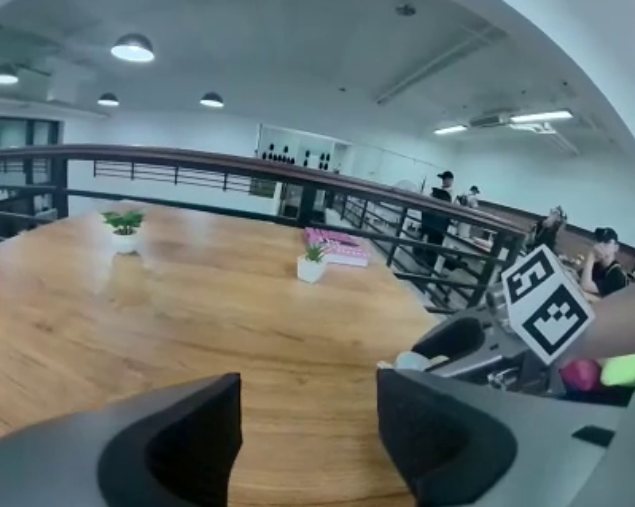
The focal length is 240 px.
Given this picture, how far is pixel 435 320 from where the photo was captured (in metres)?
0.472

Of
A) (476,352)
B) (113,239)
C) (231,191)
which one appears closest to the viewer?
(476,352)

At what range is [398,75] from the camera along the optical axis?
13.534 ft

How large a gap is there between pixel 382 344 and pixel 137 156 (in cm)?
116.1

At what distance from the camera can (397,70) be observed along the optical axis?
399.0cm

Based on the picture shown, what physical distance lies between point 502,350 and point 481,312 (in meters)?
0.076

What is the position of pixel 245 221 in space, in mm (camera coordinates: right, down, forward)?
(-268, -121, 877)

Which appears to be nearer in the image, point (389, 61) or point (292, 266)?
point (292, 266)

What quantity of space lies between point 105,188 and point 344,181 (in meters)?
7.866

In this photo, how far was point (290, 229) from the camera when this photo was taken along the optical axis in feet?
2.981

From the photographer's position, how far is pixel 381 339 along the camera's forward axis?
0.374 metres

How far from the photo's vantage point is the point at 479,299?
146.4cm

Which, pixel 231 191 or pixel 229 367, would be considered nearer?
pixel 229 367

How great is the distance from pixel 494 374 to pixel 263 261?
49.0cm

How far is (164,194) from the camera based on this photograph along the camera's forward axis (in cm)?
589.4

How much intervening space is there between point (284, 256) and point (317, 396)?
16.54 inches

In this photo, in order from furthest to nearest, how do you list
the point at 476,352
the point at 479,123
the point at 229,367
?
the point at 479,123
the point at 229,367
the point at 476,352

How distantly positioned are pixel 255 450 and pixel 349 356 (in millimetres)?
180

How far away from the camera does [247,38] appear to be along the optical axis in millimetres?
3569

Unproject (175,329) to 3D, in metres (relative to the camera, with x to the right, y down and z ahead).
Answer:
(-0.188, 0.102, 0.284)

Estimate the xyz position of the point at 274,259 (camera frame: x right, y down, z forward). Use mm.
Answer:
(-107, 16, 592)

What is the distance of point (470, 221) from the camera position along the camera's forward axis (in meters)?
1.152

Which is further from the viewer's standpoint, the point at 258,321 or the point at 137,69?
the point at 137,69
